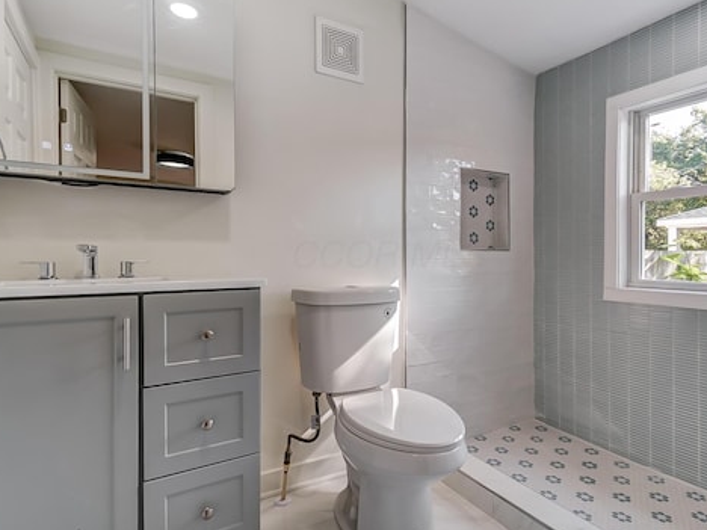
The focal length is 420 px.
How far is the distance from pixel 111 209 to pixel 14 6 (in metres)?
0.64

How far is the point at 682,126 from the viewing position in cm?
176

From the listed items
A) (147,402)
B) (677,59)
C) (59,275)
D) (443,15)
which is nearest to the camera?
(147,402)

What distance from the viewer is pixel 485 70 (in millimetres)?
2182

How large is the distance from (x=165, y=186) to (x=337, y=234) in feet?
2.26

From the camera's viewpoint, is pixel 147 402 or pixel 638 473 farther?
pixel 638 473

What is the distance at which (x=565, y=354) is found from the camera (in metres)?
2.21

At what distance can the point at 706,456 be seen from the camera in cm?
163

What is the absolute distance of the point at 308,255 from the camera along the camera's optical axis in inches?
70.8

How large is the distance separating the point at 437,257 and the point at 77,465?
5.10ft

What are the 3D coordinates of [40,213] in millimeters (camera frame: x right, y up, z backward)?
(-978, 164, -1412)

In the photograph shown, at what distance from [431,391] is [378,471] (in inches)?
34.4

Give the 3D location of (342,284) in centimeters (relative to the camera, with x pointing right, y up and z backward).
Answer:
(-4, -8, -187)

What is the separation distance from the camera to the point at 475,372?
2.19 m

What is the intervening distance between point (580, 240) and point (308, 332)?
1490 mm

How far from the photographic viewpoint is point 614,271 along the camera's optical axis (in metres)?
1.93

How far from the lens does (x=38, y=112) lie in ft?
4.45

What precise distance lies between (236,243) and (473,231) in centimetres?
128

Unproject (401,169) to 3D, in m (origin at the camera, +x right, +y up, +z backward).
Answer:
(0.23, 0.45, -1.98)

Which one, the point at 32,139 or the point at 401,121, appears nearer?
the point at 32,139

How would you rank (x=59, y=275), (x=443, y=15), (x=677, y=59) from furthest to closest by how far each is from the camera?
1. (x=443, y=15)
2. (x=677, y=59)
3. (x=59, y=275)

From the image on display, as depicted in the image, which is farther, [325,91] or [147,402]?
[325,91]

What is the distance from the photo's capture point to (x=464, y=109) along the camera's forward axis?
83.7 inches
